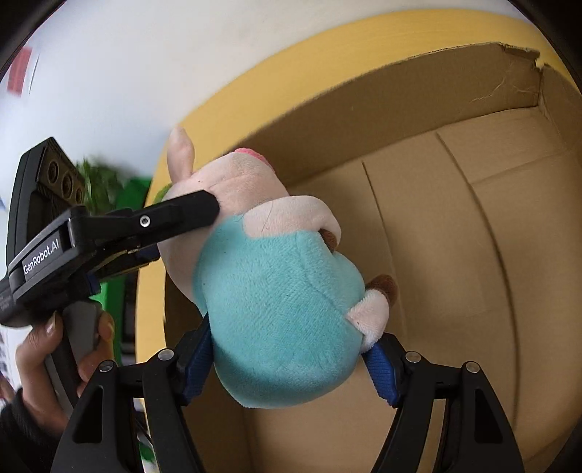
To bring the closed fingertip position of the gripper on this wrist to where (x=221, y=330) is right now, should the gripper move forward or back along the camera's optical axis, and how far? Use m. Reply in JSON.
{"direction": "back", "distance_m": 0.038}

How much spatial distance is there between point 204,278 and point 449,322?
15.1 centimetres

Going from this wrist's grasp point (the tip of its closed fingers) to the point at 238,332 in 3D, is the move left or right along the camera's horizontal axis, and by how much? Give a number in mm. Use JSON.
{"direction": "left", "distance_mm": 21}

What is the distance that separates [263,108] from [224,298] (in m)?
0.317

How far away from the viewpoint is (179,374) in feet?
0.220

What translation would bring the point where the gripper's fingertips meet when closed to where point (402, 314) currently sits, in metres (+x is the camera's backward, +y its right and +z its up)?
(-0.005, 0.077, -0.007)

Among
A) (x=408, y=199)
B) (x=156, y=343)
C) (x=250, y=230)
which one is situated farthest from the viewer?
(x=156, y=343)

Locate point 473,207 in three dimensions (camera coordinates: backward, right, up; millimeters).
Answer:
(-118, 133, 30)

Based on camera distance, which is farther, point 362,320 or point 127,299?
point 127,299

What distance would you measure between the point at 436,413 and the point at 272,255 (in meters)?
0.153

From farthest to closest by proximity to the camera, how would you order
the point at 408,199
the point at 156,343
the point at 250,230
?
the point at 156,343
the point at 408,199
the point at 250,230

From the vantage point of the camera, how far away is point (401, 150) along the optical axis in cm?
16.1

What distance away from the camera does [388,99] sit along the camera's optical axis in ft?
0.431

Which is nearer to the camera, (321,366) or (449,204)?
(321,366)

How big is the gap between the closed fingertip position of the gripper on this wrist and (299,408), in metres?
0.097

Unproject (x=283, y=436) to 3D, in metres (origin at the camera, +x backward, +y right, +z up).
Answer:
(-0.150, -0.003, -0.167)

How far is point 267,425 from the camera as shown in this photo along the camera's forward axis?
0.161 meters

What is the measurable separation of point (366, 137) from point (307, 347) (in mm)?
171

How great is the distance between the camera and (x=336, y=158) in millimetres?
192

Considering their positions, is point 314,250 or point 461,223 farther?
point 461,223

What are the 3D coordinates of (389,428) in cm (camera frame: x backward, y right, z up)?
(-11.0, 7.3, -12.8)

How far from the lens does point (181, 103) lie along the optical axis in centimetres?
54.0

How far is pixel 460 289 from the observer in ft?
0.375

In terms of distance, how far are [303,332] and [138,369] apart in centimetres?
7.0

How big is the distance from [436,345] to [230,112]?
17.99 inches

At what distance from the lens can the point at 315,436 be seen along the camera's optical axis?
136 mm

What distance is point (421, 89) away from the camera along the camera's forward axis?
116 millimetres
